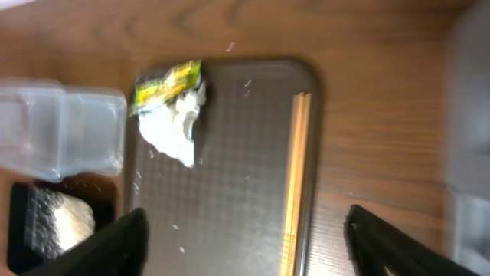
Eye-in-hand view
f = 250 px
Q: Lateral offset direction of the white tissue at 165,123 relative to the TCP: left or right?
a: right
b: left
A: b
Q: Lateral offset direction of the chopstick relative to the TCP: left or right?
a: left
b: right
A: b
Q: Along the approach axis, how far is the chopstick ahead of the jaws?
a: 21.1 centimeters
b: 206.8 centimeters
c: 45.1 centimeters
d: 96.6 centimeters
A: a
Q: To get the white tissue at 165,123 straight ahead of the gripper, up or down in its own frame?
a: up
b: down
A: b
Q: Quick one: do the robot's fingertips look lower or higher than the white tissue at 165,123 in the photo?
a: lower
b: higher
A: a
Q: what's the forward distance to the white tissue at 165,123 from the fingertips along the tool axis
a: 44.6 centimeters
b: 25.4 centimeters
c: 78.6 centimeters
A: b
